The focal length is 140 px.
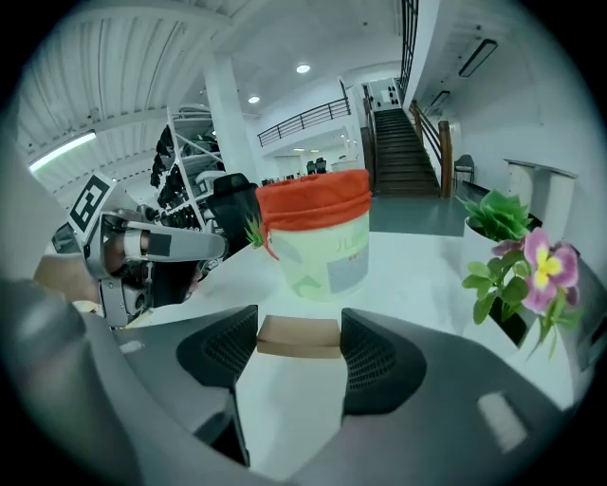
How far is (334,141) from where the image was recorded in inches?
181.59

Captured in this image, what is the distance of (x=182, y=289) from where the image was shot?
0.126m

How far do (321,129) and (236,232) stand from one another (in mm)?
5325

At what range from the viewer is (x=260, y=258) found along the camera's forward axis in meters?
0.407

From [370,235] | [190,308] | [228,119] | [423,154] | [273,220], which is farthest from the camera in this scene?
[423,154]

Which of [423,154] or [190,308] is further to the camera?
[423,154]

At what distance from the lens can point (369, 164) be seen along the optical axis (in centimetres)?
227.4

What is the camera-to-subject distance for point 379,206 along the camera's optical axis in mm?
2154

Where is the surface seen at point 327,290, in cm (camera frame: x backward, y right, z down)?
(-21.4, 4.1, 8.2)

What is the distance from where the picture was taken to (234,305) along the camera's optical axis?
10.16 inches

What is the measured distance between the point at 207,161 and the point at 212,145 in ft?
0.895

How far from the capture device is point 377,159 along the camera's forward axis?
277.1 centimetres

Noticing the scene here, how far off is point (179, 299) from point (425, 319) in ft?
1.026

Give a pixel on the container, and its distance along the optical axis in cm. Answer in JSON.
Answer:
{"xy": [318, 241], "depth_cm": 17.7}

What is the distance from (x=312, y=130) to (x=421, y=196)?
459.8 centimetres

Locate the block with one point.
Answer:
(298, 337)

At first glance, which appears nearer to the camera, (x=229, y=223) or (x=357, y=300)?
(x=357, y=300)

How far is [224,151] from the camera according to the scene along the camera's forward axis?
125.7cm

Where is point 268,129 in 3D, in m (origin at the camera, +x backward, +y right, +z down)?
(-5.126, -1.375, -4.588)
